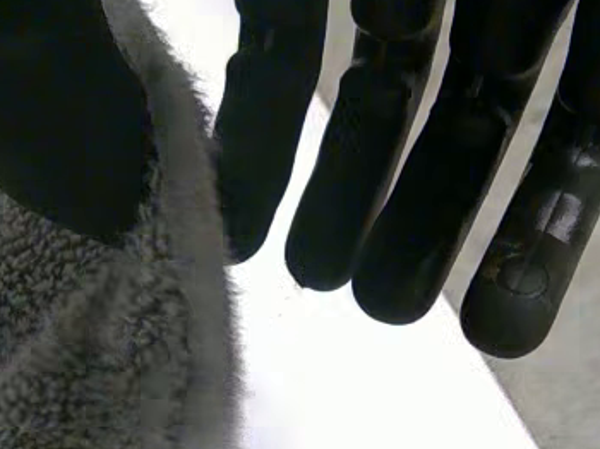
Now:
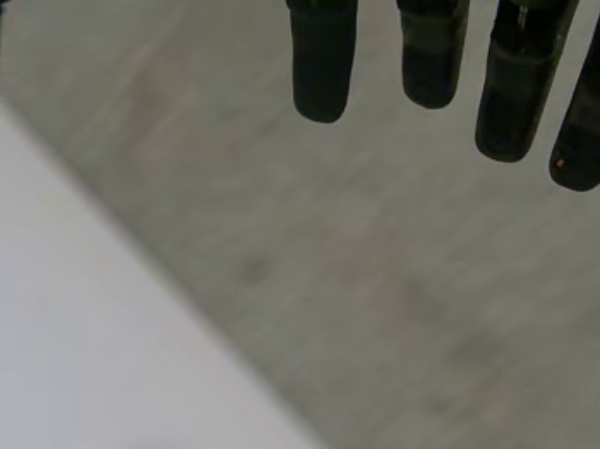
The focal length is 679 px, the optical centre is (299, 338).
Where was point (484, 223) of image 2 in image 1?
out of view
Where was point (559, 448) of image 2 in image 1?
out of view
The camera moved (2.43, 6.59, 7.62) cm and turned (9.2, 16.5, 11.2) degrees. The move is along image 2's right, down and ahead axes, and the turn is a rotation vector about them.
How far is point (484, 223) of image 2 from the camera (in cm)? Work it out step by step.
In image 1: out of view, so can't triangulate
Estimated depth ≈ 55.1 cm
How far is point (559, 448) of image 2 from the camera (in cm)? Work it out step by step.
In image 1: out of view, so can't triangulate
Estimated depth ≈ 56.0 cm
